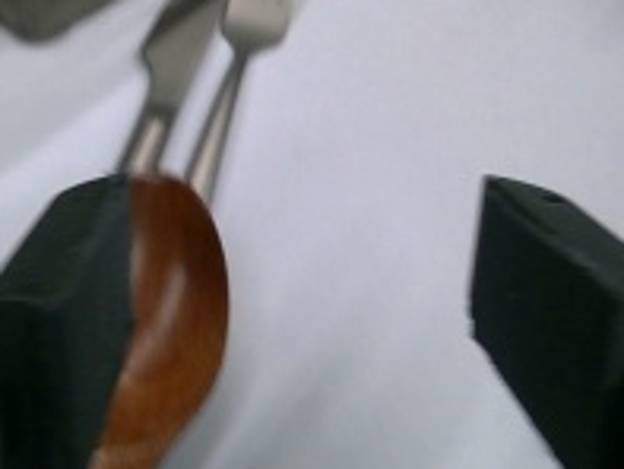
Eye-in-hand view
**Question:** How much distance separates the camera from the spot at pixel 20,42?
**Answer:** It's roughly 0.217 meters from the lens.

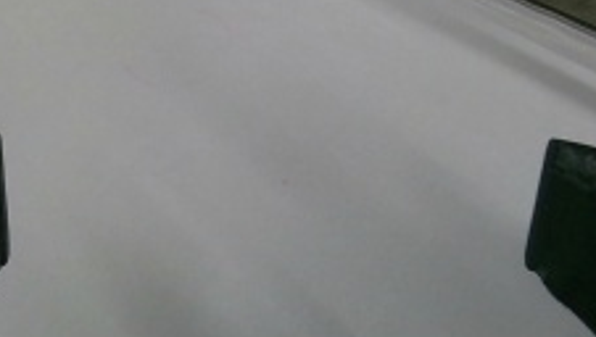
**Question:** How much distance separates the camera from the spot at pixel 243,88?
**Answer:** It's roughly 0.184 meters from the lens.

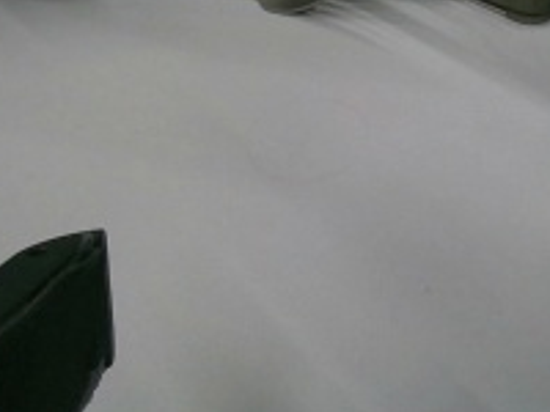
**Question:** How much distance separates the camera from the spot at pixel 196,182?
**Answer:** It's roughly 0.186 meters from the lens.

